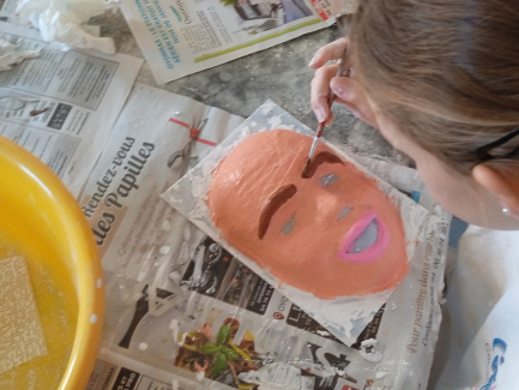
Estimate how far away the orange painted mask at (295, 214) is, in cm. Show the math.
Endpoints: (223, 157), (402, 280)
Physical span ~ 32.0 cm
Apparent span = sqrt((402 - 223)**2 + (280 - 157)**2) = 217 px
Focal length ~ 490 px
Depth = focal length * physical span / apparent span = 490 * 32.0 / 217 = 72.3 cm
